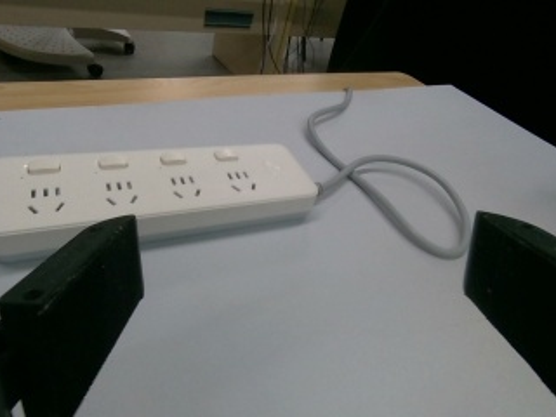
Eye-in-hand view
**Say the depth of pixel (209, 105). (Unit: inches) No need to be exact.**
16 inches

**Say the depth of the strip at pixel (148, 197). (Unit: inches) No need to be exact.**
9 inches

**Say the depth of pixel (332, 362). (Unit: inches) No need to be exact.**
9 inches

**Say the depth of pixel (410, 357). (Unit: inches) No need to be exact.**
9 inches

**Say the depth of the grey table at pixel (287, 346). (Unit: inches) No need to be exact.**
9 inches

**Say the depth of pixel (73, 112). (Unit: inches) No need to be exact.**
13 inches

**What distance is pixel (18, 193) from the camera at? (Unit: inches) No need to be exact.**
8 inches

